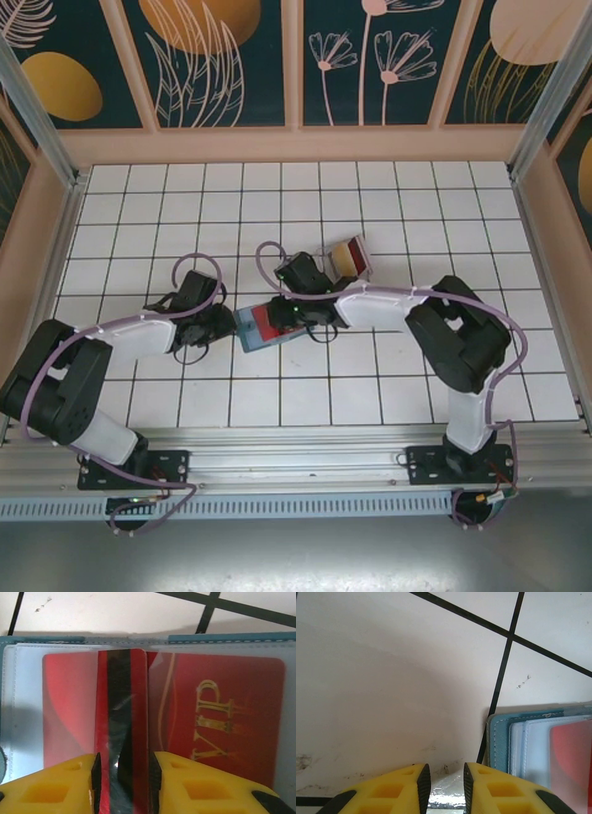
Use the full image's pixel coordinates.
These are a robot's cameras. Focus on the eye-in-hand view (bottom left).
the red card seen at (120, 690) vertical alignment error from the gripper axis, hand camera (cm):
2 up
